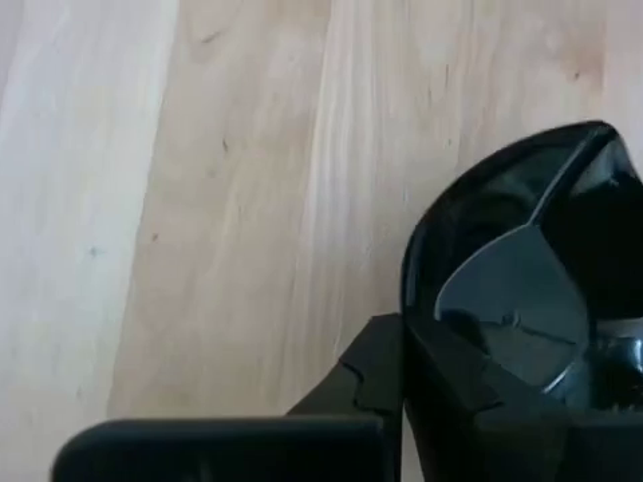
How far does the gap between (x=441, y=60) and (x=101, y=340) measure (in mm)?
136

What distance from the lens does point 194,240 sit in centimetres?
13.4

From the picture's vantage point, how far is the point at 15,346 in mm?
131

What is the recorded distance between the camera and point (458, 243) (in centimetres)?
11.5

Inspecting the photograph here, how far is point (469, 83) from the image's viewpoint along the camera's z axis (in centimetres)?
13.9

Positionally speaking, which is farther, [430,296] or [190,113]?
[190,113]

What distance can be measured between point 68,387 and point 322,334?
7.4 centimetres

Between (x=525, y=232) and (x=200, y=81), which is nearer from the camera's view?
(x=525, y=232)

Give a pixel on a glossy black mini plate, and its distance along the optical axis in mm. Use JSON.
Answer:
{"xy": [565, 268], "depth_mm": 114}

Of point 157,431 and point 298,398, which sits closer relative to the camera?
point 157,431

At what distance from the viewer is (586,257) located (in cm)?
11.4

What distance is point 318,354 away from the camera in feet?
0.424

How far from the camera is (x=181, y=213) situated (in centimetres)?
13.5

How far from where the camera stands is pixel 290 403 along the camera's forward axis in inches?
5.03

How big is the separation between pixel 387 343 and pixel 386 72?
95mm

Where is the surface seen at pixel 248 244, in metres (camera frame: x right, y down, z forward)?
(-0.022, 0.001, 0.134)

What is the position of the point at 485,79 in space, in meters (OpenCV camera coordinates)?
(0.054, -0.053, 0.139)

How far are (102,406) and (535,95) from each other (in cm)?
16.5
